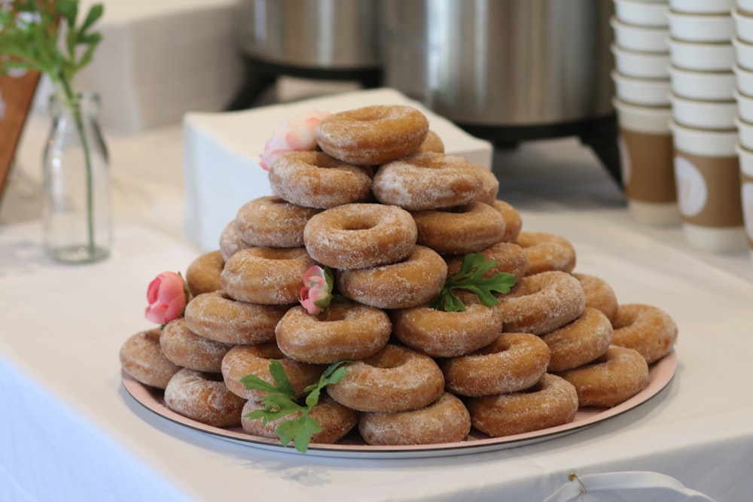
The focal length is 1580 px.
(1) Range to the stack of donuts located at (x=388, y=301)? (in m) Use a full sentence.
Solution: The camera is separated from the stack of donuts located at (x=388, y=301) by 1.03 m.
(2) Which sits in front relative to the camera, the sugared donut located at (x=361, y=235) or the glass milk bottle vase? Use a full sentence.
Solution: Out of the sugared donut located at (x=361, y=235) and the glass milk bottle vase, closest to the camera is the sugared donut.
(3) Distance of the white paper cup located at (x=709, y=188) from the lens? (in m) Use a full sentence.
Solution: In camera coordinates, the white paper cup located at (x=709, y=188) has a depth of 1.45 m.
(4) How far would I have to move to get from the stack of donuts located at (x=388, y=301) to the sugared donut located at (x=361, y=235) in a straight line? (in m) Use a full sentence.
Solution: In the real scene, the stack of donuts located at (x=388, y=301) and the sugared donut located at (x=361, y=235) are separated by 0.05 m, point to point.
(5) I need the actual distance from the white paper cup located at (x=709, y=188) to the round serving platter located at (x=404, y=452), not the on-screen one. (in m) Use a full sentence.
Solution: The 3D distance between the white paper cup located at (x=709, y=188) and the round serving platter located at (x=404, y=452) comes to 0.56 m.
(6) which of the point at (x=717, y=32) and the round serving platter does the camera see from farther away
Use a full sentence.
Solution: As for the point at (x=717, y=32) and the round serving platter, the farther away is the point at (x=717, y=32).
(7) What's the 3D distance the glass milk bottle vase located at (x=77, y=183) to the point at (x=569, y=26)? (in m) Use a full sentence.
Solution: In the real scene, the glass milk bottle vase located at (x=77, y=183) and the point at (x=569, y=26) are separated by 0.52 m, point to point.
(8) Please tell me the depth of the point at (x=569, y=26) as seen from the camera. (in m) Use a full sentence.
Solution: As far as I can tell, the point at (x=569, y=26) is 1.60 m from the camera.
